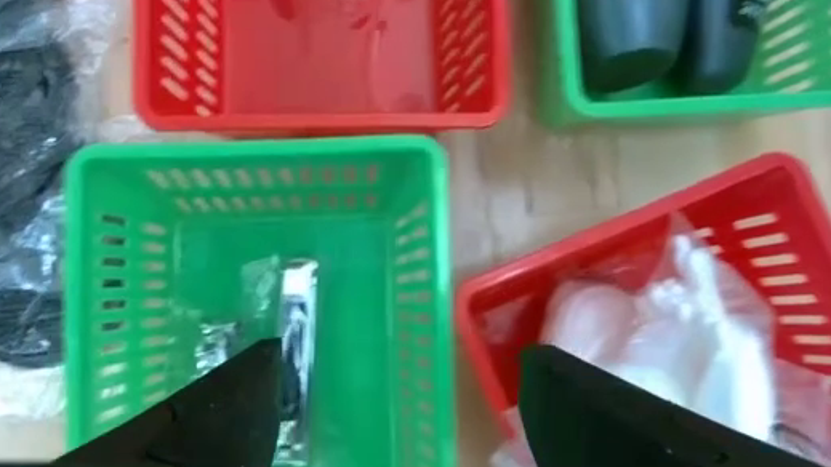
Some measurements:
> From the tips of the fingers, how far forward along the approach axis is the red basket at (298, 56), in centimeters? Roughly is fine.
approx. 13 cm
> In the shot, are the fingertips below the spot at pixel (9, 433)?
no
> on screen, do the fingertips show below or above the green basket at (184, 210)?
below
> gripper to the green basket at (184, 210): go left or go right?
left
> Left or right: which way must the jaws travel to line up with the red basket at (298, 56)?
left
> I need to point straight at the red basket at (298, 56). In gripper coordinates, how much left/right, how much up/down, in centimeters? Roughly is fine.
left 3 cm, then up 6 cm
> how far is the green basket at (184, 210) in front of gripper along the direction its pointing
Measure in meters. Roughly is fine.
approx. 0.10 m
